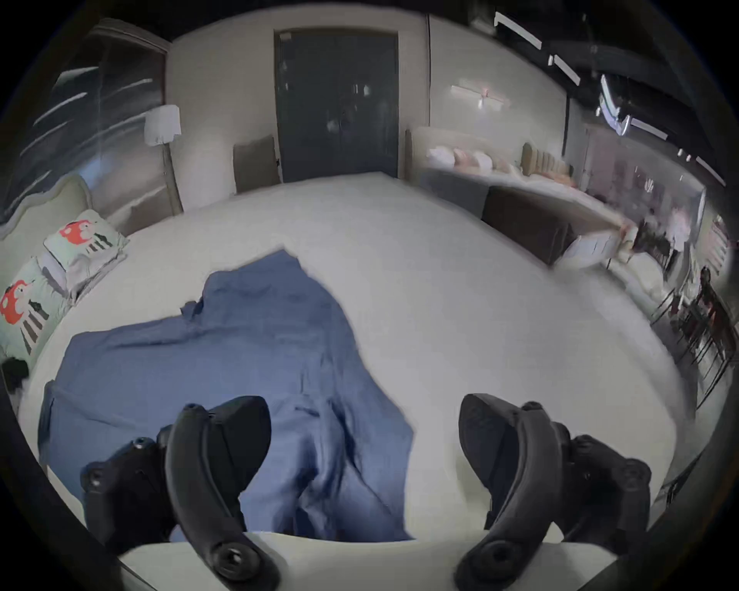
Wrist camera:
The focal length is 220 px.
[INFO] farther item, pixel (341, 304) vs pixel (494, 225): Pixel (494, 225).
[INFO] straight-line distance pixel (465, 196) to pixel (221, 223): 180 centimetres.
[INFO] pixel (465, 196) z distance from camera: 164 centimetres.
